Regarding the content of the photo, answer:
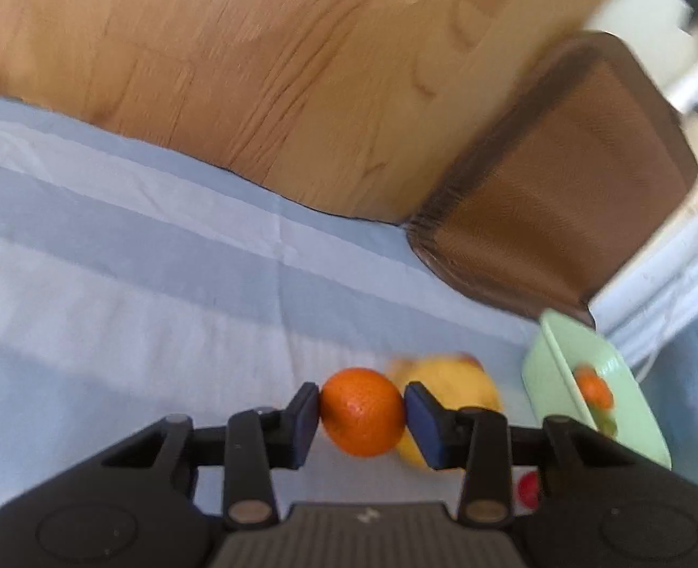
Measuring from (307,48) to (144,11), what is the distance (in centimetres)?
13.3

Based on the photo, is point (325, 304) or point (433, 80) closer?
point (325, 304)

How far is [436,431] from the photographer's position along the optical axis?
0.338 ft

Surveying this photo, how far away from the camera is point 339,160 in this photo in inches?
12.96

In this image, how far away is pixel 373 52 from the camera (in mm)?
268

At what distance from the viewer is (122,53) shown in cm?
23.6

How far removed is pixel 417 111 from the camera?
12.15 inches

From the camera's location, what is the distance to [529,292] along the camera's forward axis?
19.02 inches

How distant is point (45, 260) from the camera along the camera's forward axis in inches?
6.61

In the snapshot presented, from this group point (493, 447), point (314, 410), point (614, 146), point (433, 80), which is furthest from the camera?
point (614, 146)

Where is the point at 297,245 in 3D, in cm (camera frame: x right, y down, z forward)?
(-3.9, -2.9, 30.1)

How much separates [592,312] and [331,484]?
0.631 m

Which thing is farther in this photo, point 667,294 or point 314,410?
point 667,294

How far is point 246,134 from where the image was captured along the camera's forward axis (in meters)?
0.303

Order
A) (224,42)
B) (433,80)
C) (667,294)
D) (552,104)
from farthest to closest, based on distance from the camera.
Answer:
(667,294) > (552,104) > (433,80) > (224,42)

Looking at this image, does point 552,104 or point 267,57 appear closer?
point 267,57

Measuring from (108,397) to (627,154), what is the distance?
513mm

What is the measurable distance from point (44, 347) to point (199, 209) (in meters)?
0.155

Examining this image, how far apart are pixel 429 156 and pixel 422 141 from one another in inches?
0.85

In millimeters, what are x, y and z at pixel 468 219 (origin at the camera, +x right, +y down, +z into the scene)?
(132, -72, 425)

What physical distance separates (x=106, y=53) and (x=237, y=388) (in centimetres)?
27.5

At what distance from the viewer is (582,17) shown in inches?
10.09

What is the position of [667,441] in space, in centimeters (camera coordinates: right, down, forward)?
(50.4, 24.6, 44.6)
